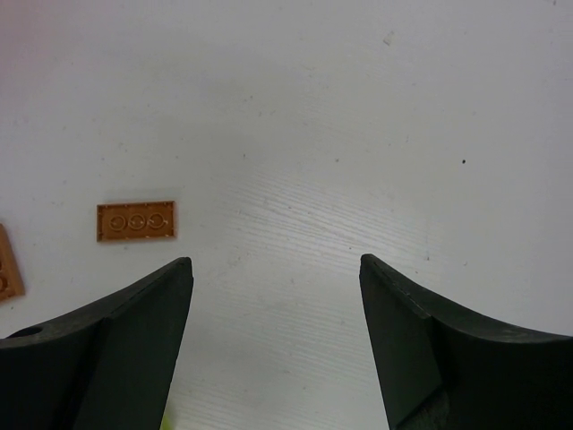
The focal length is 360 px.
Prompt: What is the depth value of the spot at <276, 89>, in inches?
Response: Depth: 13 inches.

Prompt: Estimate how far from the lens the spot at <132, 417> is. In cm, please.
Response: Somewhere near 9 centimeters.

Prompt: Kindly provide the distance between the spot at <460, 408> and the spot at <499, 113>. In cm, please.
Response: About 38 centimeters apart.

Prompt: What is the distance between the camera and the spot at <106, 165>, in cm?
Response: Roughly 31 centimeters from the viewpoint.

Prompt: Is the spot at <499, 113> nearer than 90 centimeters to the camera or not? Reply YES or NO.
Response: YES.

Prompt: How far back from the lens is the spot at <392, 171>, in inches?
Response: It's about 13 inches away.

